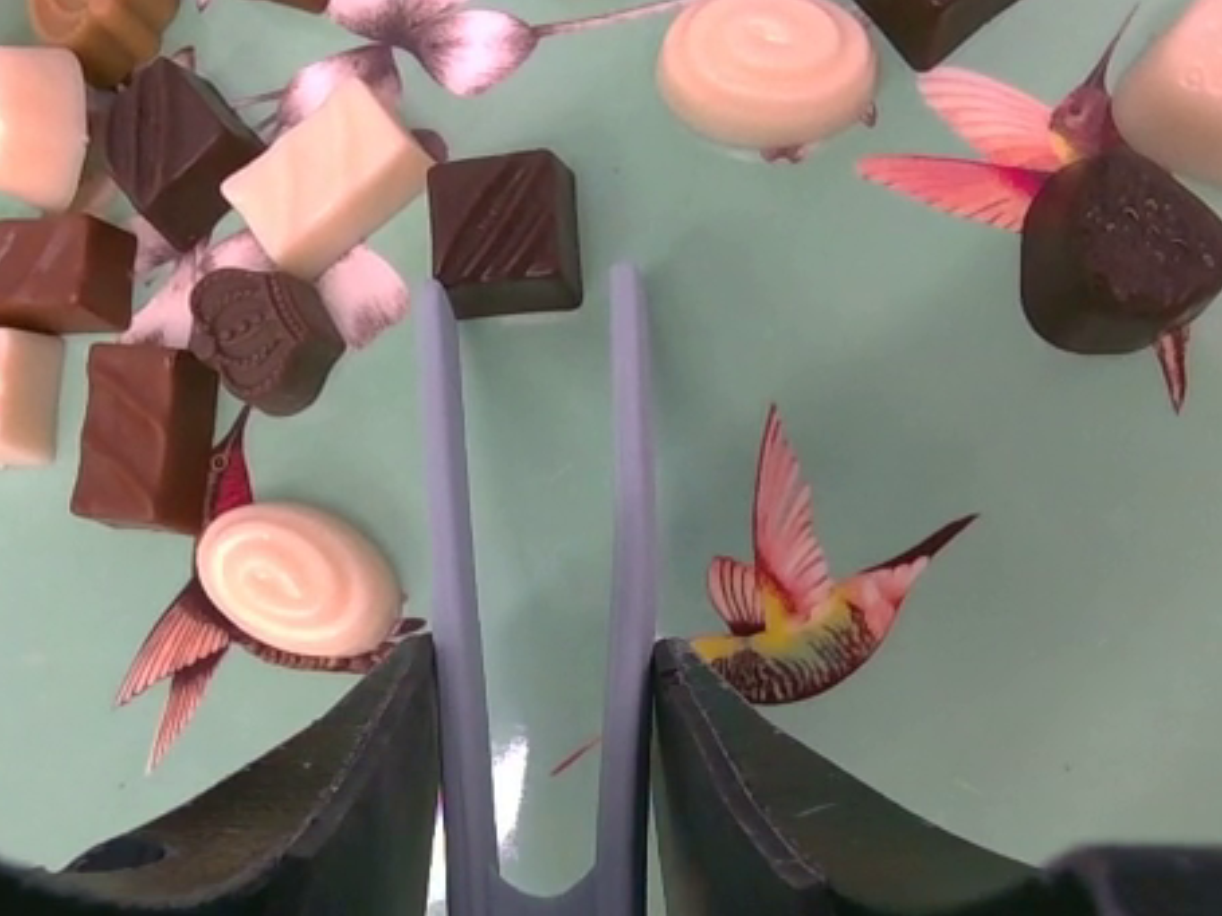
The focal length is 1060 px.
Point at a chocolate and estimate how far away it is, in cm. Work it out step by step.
Pixel: (1126, 253)
Edges: (1043, 190), (1180, 327)
Size in the image = sqrt((1180 - 1043)**2 + (327 - 190)**2) = 194 px
Real size ~ 3.2 cm
Depth = focal length * real size / size in the image = 1060 * 3.2 / 194 = 17.5 cm
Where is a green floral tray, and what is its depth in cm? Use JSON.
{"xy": [1140, 654], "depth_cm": 17.4}
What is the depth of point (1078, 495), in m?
0.178
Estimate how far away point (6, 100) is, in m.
0.190
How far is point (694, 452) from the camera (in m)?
0.189
